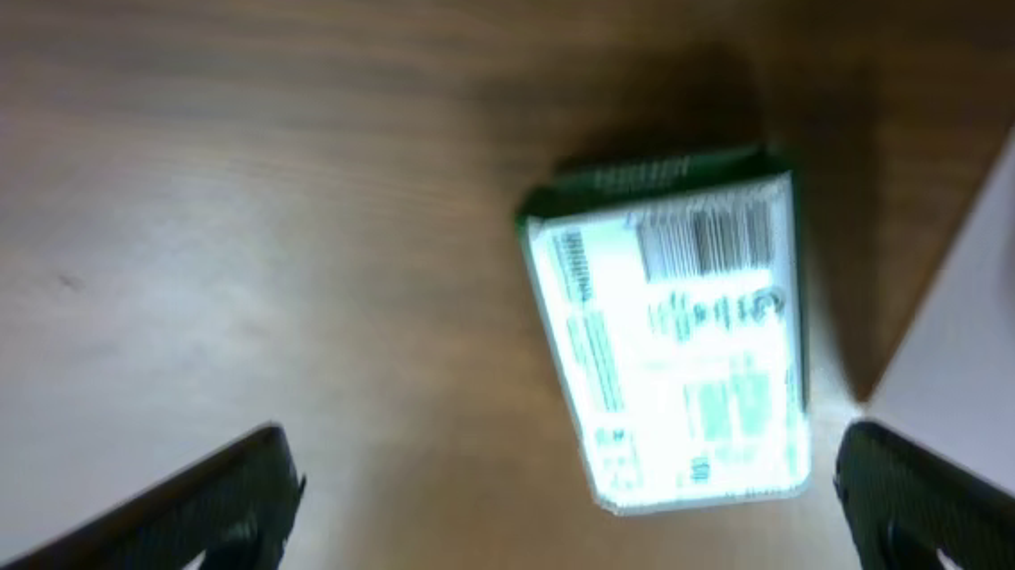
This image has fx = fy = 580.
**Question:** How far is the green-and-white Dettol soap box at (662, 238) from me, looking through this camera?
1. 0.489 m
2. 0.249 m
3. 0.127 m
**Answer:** 3.

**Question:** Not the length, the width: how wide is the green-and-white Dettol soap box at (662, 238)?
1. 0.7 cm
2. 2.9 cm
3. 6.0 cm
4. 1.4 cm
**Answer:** 3.

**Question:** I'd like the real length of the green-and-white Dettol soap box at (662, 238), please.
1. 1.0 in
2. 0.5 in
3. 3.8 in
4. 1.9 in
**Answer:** 3.

